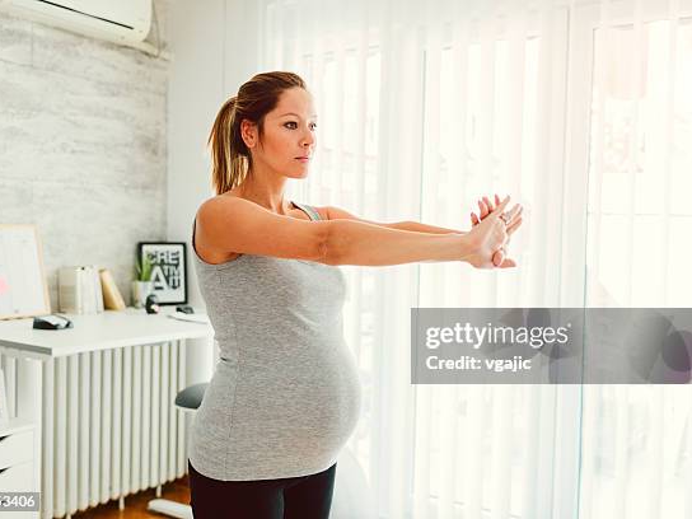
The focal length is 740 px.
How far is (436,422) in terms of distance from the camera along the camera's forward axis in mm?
2790

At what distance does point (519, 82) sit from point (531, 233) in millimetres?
520

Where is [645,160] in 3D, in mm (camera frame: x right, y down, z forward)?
(935, -308, 2327)

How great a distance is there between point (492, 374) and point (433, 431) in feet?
1.15

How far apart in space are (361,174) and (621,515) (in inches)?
59.7

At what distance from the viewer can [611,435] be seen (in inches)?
95.5

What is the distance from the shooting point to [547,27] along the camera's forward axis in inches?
98.0

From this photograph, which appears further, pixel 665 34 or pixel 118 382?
pixel 118 382

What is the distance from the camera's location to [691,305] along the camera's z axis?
88.9 inches

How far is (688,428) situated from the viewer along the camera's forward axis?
2.28m

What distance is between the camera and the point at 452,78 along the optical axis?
8.88ft

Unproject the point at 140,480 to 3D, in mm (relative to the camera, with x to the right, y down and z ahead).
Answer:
(-892, 959, 3224)

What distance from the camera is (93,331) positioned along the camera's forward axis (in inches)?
104

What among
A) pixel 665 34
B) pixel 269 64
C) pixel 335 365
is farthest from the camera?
pixel 269 64

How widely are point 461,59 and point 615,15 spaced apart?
53 centimetres

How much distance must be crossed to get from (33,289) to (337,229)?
2079 mm

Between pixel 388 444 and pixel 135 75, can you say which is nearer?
pixel 388 444

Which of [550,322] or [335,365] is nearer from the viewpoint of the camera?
[335,365]

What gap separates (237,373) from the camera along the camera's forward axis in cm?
134

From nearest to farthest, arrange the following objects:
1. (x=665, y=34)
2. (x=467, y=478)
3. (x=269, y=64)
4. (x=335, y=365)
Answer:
1. (x=335, y=365)
2. (x=665, y=34)
3. (x=467, y=478)
4. (x=269, y=64)

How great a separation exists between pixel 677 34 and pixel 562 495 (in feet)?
4.99

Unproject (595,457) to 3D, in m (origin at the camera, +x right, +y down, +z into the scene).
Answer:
(0.82, 0.65, 2.46)

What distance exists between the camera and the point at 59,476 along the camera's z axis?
286 cm
